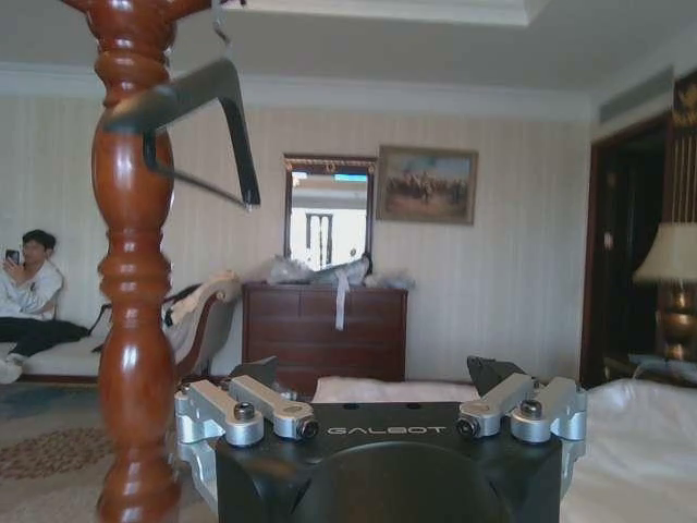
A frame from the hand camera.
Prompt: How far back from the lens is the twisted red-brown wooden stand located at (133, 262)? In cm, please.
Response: about 45.4cm

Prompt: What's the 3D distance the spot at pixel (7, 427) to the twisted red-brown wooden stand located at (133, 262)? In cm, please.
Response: about 292.0cm

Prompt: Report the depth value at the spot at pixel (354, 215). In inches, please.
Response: about 137.3in

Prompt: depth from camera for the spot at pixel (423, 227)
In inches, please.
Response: about 139.8in

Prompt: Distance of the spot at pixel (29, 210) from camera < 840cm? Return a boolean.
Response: true

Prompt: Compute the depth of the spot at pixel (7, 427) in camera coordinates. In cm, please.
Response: about 253.0cm

